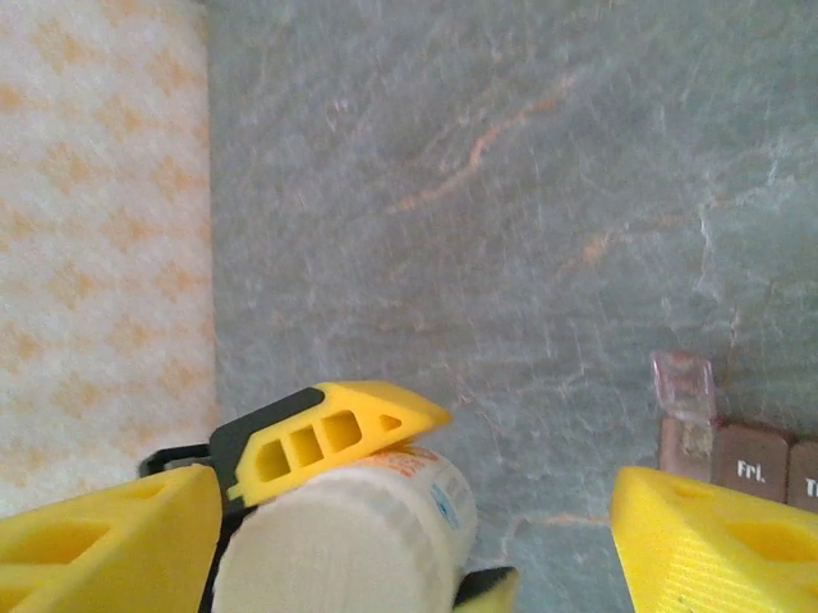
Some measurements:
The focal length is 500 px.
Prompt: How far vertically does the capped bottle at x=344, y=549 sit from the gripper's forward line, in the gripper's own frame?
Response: 0.6 centimeters down

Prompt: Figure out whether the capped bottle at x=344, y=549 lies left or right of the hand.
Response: left

